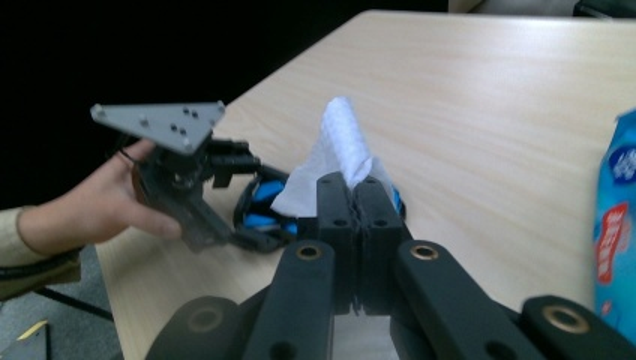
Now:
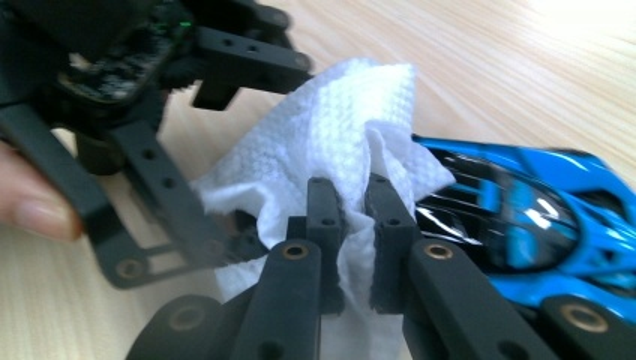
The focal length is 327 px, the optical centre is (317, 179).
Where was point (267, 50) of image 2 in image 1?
[240, 158]
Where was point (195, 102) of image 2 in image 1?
[213, 187]
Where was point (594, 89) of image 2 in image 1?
[399, 141]
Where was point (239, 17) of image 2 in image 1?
[226, 148]
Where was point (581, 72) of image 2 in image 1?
[394, 134]
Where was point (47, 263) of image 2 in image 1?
[154, 275]
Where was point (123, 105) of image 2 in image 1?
[190, 189]
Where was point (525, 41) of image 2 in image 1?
[372, 123]
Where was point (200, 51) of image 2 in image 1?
[213, 165]
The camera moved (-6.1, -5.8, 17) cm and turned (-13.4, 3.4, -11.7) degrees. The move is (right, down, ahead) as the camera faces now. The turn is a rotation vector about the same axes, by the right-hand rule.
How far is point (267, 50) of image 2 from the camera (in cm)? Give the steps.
Match in image 1: (240, 158)
Lens distortion: small
With the camera's turn undone = (240, 158) rotated by (13.4, -3.4, 11.7) degrees = (229, 59)
Shift in x = 229 - 267 = -38 px
Pixels from centre = 229 - 317 = -88 px
Depth = (focal length × move right - pixels from centre × move ahead) / shift = (327 × (-6.1) - (-88) × 17) / (-38) = (-1994.7 - (-1496)) / (-38) = -498.7 / (-38) = 13.1 cm
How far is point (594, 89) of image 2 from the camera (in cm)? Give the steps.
Match in image 1: (399, 141)
Lens distortion: small
With the camera's turn undone = (399, 141) rotated by (13.4, -3.4, 11.7) degrees = (396, 78)
Shift in x = 396 - 594 = -198 px
Pixels from centre = 396 - 317 = 79 px
Depth = (focal length × move right - pixels from centre × move ahead) / shift = (327 × (-6.1) - 79 × 17) / (-198) = (-1994.7 - 1343) / (-198) = -3337.7 / (-198) = 16.9 cm
